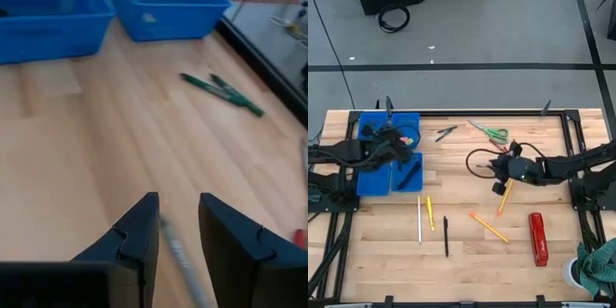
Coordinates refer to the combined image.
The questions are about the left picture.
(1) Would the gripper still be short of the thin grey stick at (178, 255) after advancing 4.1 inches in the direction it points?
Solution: no
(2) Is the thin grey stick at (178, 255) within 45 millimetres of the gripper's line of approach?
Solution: no
